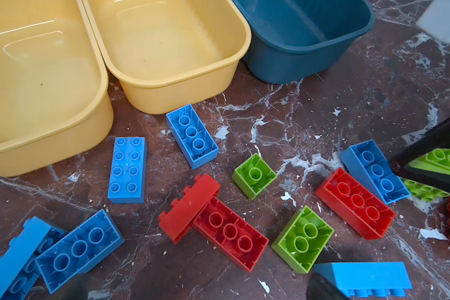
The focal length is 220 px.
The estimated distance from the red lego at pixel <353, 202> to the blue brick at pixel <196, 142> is 167 mm.
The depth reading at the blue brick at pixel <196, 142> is 243 mm.
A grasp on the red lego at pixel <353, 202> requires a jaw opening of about 38 mm.
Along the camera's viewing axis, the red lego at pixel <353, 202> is 222 mm out.
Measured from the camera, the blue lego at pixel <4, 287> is 170 mm away.
